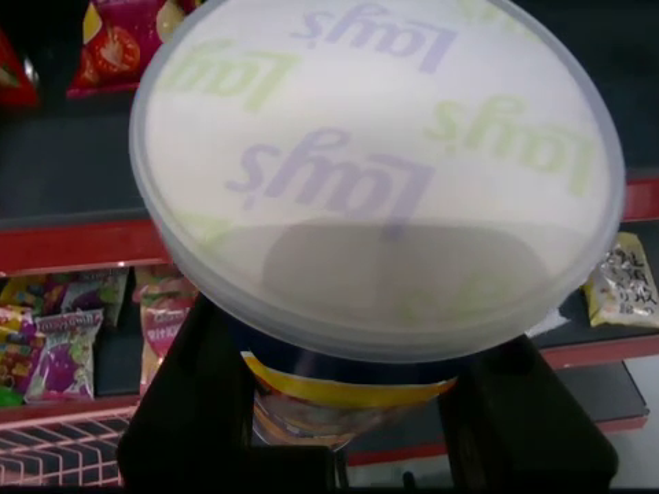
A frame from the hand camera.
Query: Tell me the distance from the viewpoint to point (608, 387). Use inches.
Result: 45.1 in
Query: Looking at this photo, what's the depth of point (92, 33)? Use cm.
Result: 42.4 cm
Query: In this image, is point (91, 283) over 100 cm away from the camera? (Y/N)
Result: N
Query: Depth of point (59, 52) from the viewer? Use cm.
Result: 48.7 cm
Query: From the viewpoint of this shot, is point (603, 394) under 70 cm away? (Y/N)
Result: N
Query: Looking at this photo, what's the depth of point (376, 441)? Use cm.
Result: 103.0 cm
